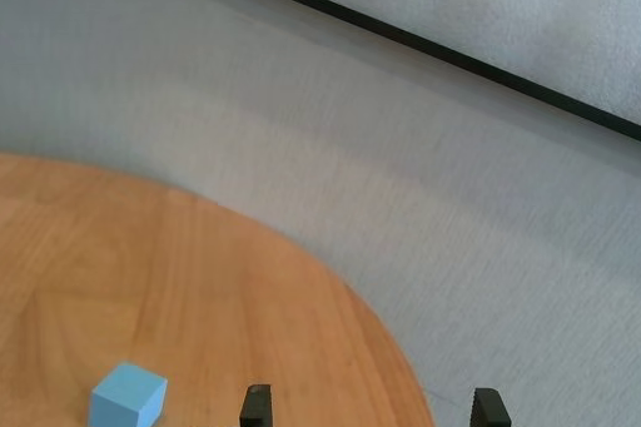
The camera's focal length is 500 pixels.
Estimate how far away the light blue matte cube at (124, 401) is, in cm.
29.4
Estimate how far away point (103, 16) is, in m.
0.543
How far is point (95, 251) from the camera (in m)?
0.431
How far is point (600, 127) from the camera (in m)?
0.454
